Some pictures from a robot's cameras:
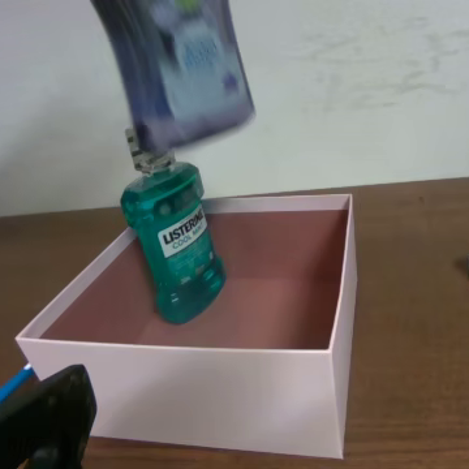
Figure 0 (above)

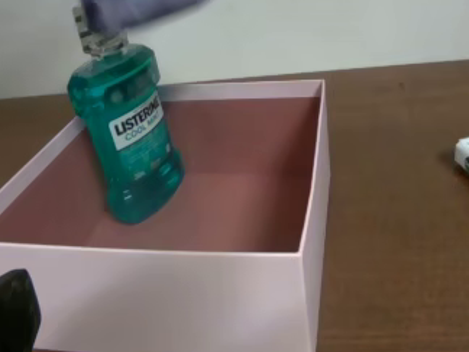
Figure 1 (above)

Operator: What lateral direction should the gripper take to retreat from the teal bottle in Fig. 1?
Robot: right
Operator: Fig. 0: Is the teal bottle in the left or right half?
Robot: left
